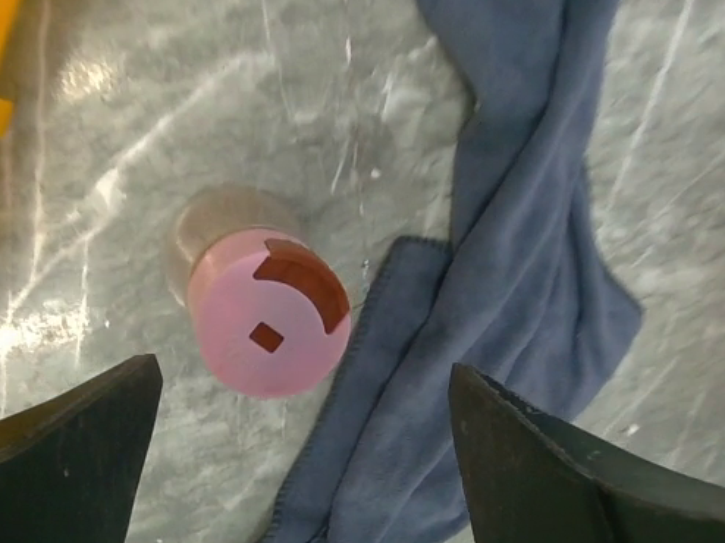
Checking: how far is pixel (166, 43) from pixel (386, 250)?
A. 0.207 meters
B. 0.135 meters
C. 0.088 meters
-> B
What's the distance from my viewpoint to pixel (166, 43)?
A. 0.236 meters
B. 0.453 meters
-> A
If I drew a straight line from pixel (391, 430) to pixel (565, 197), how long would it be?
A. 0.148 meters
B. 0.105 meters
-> A
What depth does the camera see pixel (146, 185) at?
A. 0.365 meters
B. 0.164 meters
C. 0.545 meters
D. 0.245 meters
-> D
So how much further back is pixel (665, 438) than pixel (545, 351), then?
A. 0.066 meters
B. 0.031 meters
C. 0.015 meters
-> A
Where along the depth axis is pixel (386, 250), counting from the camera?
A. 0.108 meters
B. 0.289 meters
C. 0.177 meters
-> B
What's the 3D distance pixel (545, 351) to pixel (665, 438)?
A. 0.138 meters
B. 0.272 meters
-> A
